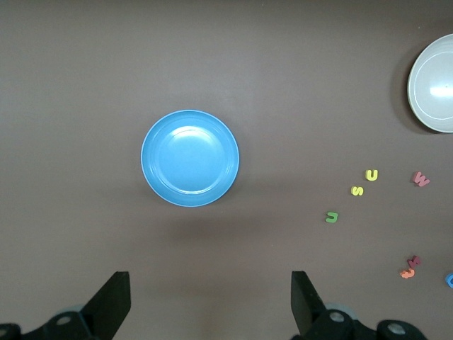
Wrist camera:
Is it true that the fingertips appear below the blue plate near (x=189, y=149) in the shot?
yes

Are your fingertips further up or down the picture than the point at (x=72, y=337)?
up

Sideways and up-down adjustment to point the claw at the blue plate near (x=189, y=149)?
left 2.8 inches / up 3.0 inches

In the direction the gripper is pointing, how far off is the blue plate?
16.4 inches

